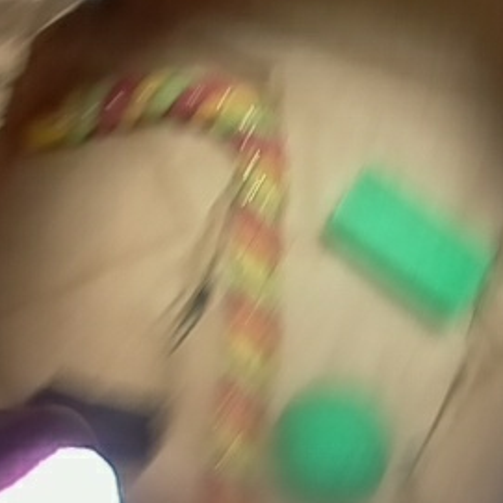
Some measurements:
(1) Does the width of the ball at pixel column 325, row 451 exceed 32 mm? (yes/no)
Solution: yes
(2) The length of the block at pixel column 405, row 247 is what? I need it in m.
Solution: I'd put the block at pixel column 405, row 247 at 0.063 m.
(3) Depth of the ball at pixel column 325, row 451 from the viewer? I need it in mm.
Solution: I'd estimate 219 mm.
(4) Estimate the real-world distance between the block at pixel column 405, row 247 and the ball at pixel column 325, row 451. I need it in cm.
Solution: My estimate is 8.0 cm.
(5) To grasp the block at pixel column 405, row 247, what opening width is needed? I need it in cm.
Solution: Maybe 3.6 cm.
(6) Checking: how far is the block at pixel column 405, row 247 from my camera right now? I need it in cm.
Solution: That's 23.3 cm.
